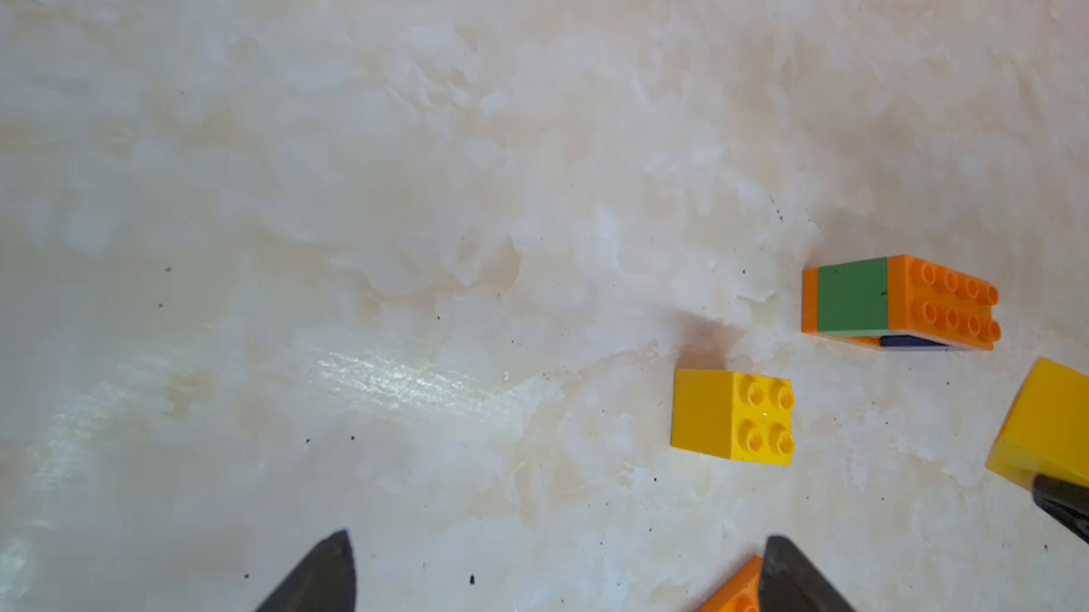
(1) Reading the photo row by row from the bottom, which of the yellow brick at <729, 408> or the green lego brick at <853, 313> would you reach first?
Solution: the yellow brick
(2) If objects in the photo were listed from top to bottom, which of the green lego brick at <853, 313> or the yellow brick at <729, 408> would come later?
Solution: the yellow brick
